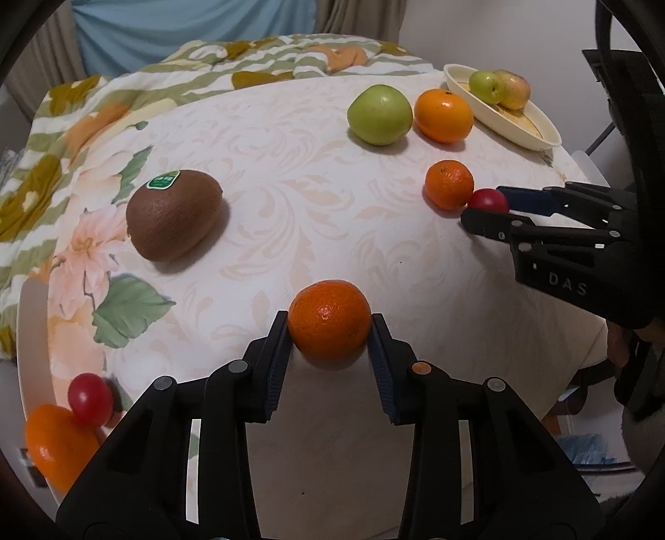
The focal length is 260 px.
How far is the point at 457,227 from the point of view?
16.6cm

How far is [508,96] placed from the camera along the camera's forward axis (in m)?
0.26

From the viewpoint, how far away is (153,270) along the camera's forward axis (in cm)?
13.3

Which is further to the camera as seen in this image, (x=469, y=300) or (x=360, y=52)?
(x=360, y=52)

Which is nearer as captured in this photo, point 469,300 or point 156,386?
point 156,386

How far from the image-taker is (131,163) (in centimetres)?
17.7

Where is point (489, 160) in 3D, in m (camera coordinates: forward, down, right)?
(0.214, -0.097, 0.163)

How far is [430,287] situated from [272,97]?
0.24m

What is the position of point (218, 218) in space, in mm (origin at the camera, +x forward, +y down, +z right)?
(154, -23, -73)

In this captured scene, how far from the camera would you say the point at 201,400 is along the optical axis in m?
0.07

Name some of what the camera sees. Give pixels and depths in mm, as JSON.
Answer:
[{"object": "bowl", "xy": [515, 129], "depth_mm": 207}]

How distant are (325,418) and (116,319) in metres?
0.14

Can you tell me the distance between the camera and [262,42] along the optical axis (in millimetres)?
769

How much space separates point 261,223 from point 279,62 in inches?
31.19

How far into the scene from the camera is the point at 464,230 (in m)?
0.17

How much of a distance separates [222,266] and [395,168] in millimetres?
143

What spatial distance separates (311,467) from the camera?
0.09 m
